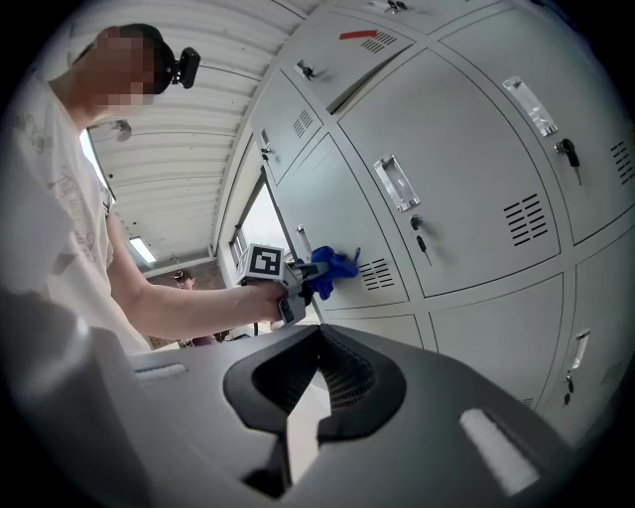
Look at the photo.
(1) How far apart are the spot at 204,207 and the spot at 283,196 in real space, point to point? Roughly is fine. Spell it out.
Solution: two thousand eight hundred ninety-seven millimetres
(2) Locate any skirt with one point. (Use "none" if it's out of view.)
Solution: none
